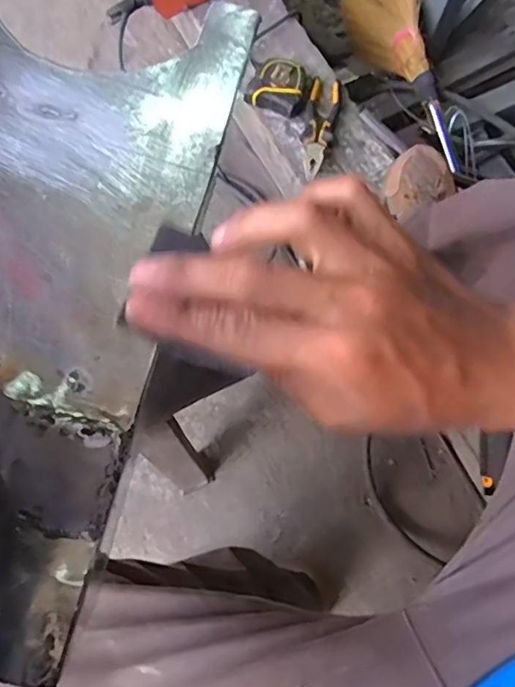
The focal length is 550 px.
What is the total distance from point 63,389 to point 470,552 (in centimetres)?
27.1

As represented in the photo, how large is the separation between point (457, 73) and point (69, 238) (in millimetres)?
1063

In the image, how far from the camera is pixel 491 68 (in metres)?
1.053

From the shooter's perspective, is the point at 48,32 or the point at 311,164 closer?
the point at 311,164

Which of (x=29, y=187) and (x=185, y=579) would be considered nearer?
(x=29, y=187)

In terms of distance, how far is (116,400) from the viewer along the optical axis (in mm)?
230

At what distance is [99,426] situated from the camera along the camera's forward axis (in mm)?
226

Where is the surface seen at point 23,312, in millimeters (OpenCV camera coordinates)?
(-101, -14, 232)

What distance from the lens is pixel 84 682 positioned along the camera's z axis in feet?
1.146

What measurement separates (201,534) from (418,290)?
2.140 feet

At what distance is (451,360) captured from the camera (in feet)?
0.754

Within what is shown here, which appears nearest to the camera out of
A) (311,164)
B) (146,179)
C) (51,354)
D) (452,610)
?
(51,354)

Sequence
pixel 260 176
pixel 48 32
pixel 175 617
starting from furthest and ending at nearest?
pixel 48 32, pixel 260 176, pixel 175 617

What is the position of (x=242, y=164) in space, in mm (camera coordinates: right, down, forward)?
(-26, -304, 899)

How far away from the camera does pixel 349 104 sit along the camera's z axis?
0.804 m

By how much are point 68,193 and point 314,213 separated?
117 millimetres

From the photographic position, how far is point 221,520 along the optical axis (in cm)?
80.2

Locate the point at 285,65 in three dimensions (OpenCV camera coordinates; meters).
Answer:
(0.039, -0.409, 0.775)

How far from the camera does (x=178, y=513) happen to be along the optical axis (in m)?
0.805

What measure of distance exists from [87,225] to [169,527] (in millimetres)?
639

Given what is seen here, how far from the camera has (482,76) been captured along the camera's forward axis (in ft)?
3.480

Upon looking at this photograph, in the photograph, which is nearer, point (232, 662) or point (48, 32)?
point (232, 662)

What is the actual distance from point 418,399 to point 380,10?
0.951 m
